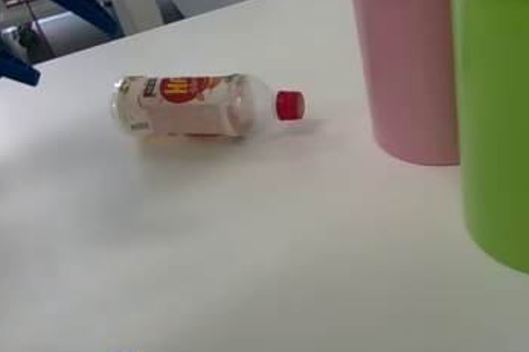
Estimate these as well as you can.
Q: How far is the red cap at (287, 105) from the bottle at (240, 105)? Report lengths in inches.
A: about 2 in
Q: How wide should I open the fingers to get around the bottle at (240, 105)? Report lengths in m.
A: about 0.06 m
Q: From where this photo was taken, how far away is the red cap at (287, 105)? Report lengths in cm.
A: about 59 cm
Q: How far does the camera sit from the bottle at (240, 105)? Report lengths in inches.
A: about 23 in
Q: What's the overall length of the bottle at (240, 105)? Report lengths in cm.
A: about 20 cm
